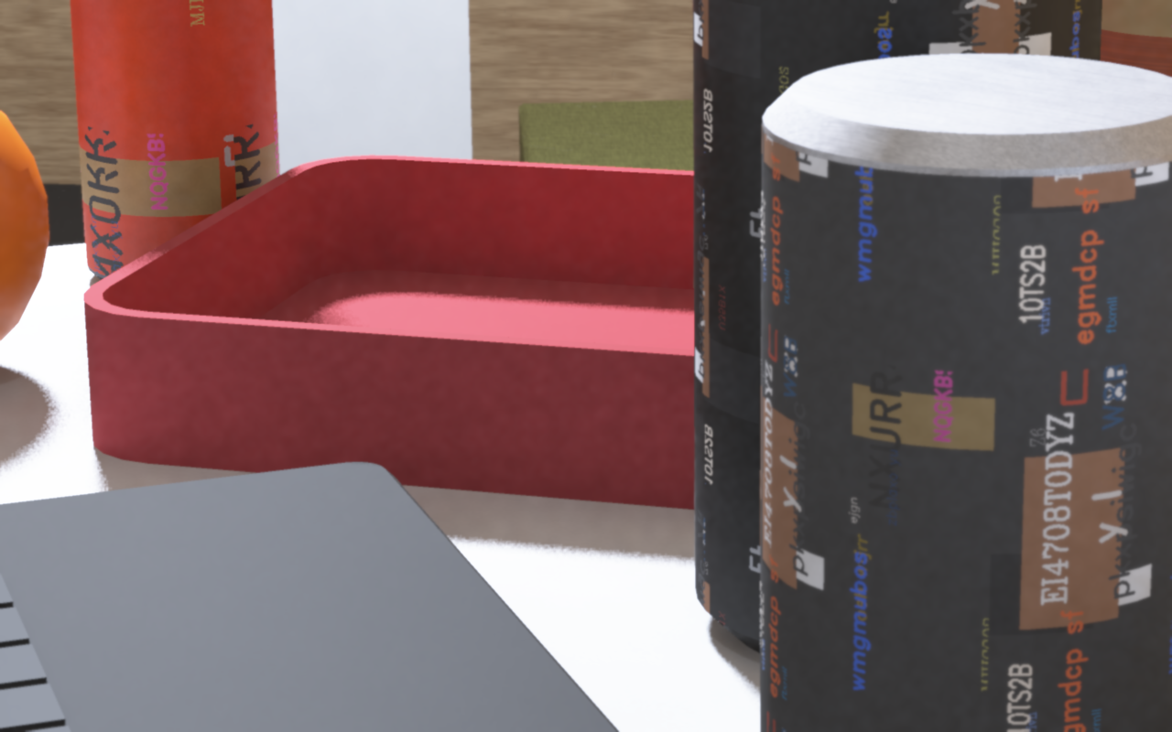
> Determine the additional camera distance of the point at column 378, row 147 over the point at column 977, row 677. [cm] No need to be exact. Use a full sentence.
Relative to the camera, the point at column 378, row 147 is deeper than the point at column 977, row 677 by 190 cm.
> Where along the depth axis is the tray at column 417, row 383, counting from the camera? [cm] No need to be exact. Use a full sentence.
Looking through the camera, the tray at column 417, row 383 is about 64 cm away.
> Please report the distance between the lens and the point at column 66, row 511. [cm] No need to be exact. Use a full sentence.
The distance between the lens and the point at column 66, row 511 is 59 cm.
> Length of the straight line joining the point at column 378, row 147 and the tray at column 417, row 383? [cm] No need to be exact. Use a full sentence.
From the point at column 378, row 147 to the tray at column 417, row 383 it is 170 cm.
> I'd like the distance from the camera to the point at column 396, row 367. [cm] No need to be exact. Use a full sentence.
The estimated depth of the point at column 396, row 367 from the camera is 64 cm.
> Please tell me the depth of the point at column 16, row 315 as seen from the camera. [cm] No need to be exact. Use a full sentence.
The point at column 16, row 315 appears at a camera distance of 71 cm.
